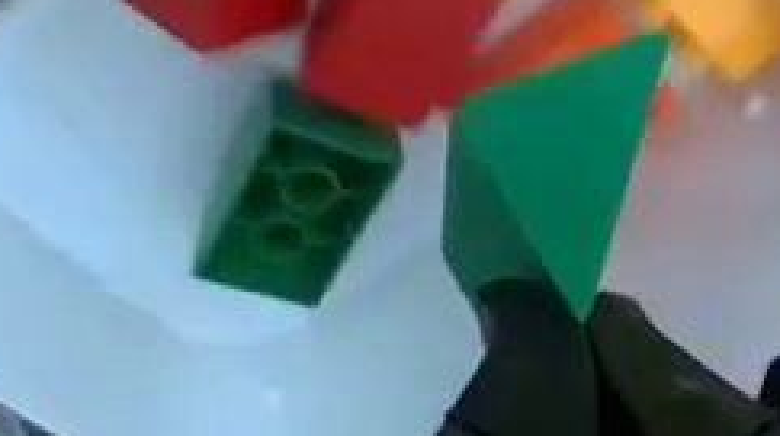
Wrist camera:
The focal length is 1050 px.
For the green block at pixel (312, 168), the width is 3 centimeters.
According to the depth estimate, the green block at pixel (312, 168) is 22 centimeters from the camera.
